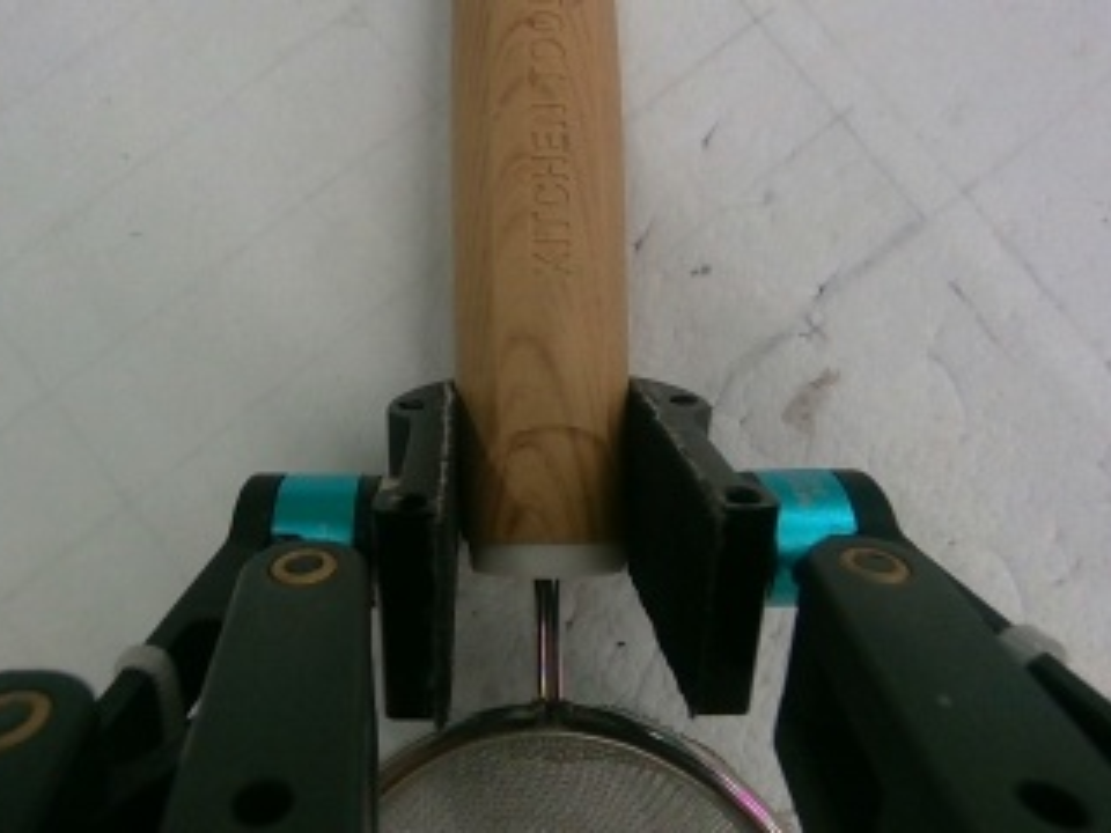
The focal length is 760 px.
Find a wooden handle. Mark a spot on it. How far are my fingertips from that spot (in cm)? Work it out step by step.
Where the fingertips would meet: pixel (520, 459), depth ≈ 11.2 cm
Wooden handle: pixel (536, 53), depth ≈ 8.9 cm
Forward = object depth − fingertip depth = 8.9 − 11.2 = -2.3 cm
Right of the fingertips ≈ 0.0 cm
Down from the fingertips ≈ -4.9 cm
Total distance = √(forward² + right² + down²) = √((-2.3)² + 0.0² + (-4.9)²) = 5.4 cm
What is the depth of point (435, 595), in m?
0.070
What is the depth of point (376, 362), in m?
0.110
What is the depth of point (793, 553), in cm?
7.5
